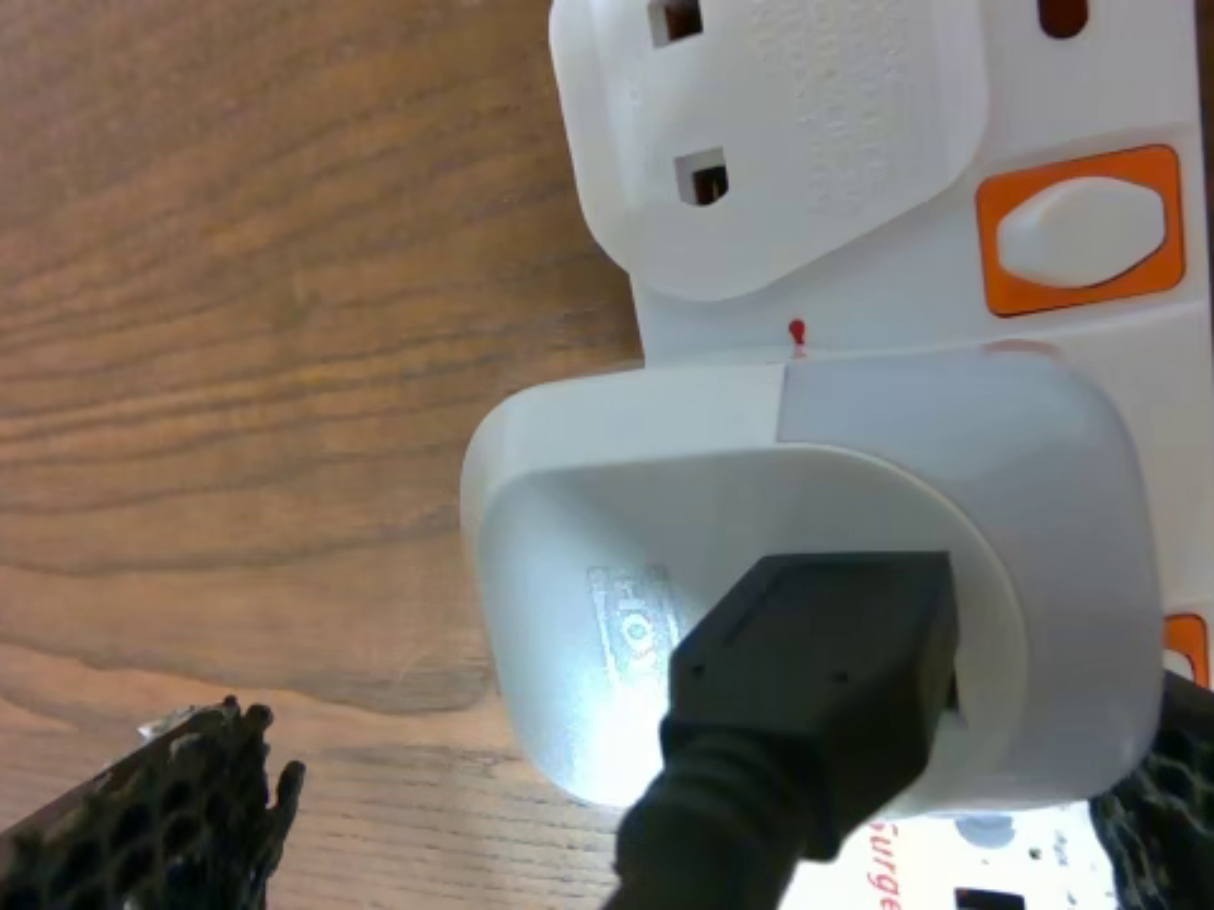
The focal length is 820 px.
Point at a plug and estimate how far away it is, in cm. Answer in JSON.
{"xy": [777, 117], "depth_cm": 9.0}
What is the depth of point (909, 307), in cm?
9.3
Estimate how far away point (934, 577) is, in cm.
6.0
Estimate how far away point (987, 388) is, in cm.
6.9
